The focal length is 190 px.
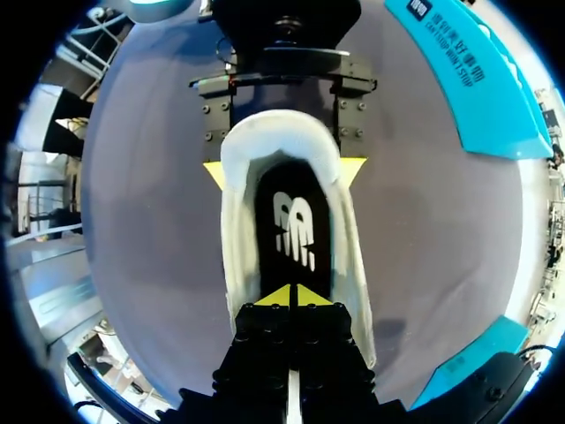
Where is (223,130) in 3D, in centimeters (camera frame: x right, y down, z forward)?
(-4.8, -5.8, 10.8)

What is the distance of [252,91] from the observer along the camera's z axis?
0.163 m

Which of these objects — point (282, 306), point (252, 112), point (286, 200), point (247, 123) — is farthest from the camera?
point (252, 112)

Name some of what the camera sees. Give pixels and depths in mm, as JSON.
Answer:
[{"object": "black insole", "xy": [296, 226], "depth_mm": 134}]

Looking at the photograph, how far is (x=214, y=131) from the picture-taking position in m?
0.108

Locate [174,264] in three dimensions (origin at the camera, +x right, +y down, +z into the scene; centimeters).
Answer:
(-13.6, 5.3, 17.2)

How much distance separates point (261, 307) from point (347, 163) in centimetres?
10.6

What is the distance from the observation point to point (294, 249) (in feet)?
0.445

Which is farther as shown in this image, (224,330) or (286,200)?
(224,330)

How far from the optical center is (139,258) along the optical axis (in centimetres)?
17.1

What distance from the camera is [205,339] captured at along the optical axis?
0.590 feet

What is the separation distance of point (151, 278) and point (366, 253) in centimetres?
25.7

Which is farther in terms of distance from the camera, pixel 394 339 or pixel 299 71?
pixel 394 339

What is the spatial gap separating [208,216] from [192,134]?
0.302 feet

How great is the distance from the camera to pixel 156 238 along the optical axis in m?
0.170

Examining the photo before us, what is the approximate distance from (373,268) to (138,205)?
0.930 feet

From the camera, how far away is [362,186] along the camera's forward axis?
6.76 inches

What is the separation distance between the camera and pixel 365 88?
96 millimetres
